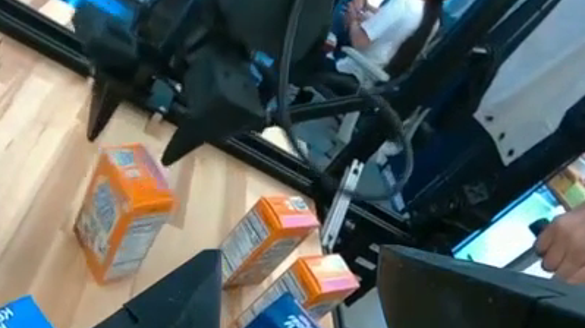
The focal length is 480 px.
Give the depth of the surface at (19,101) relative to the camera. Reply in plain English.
About 0.556 m from the camera.
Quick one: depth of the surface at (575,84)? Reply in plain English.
About 2.318 m.
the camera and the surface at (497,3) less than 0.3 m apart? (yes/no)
no
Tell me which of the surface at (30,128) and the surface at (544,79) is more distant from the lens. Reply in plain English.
The surface at (544,79).
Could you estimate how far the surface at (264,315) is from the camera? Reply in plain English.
Roughly 0.402 m.
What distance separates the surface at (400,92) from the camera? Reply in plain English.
Estimated at 0.758 m.
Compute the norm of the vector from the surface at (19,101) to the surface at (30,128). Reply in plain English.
Just about 0.045 m.
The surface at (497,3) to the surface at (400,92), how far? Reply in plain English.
The distance is about 0.176 m.
